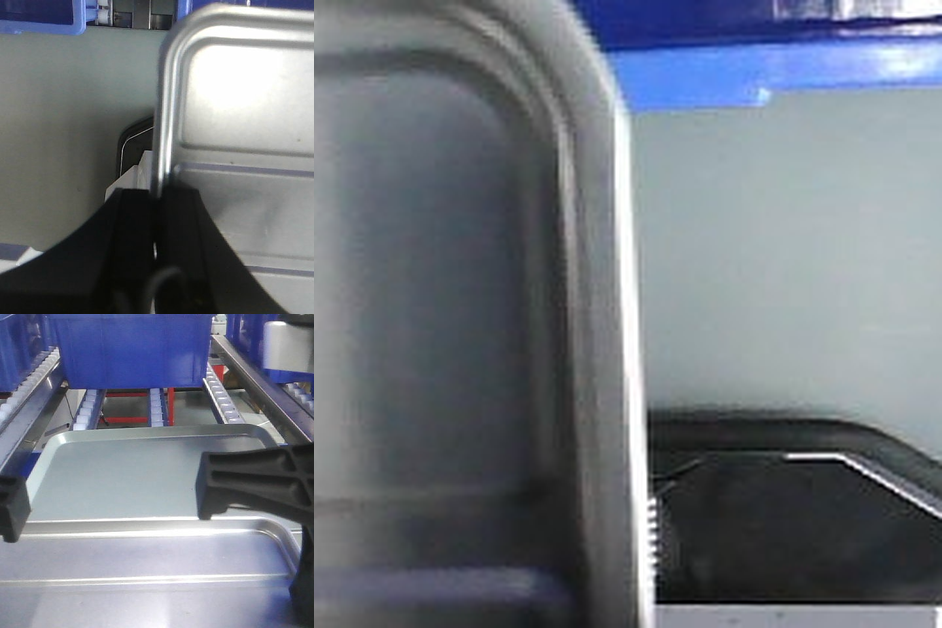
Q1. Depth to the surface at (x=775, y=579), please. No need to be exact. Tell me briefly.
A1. Estimated at 96cm.

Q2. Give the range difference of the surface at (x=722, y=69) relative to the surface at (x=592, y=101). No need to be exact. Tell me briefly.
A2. It's 41cm deeper.

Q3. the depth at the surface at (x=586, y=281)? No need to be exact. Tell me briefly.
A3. Depth: 12cm.

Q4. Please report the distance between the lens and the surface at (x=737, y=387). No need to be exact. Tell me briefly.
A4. The camera is 97cm from the surface at (x=737, y=387).

